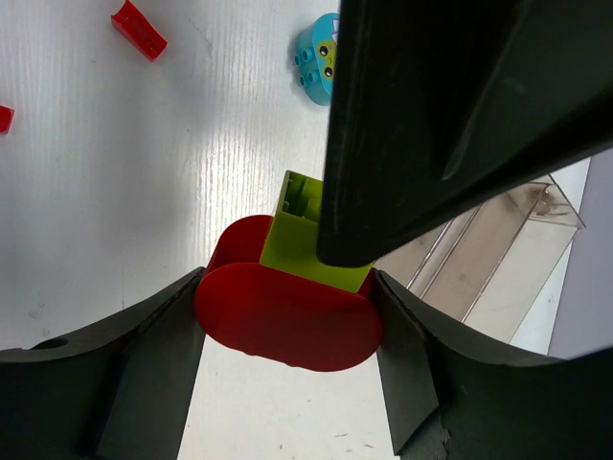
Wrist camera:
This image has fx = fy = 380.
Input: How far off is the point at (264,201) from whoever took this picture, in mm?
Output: The depth is 314 mm.
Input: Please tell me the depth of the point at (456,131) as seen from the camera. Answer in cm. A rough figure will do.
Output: Looks like 7 cm.
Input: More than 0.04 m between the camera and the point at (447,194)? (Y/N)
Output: Y
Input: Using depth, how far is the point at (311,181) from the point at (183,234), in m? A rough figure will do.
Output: That's roughly 0.19 m.
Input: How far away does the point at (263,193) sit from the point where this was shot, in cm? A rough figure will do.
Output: 31 cm.
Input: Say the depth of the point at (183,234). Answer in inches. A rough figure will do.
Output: About 11 in.
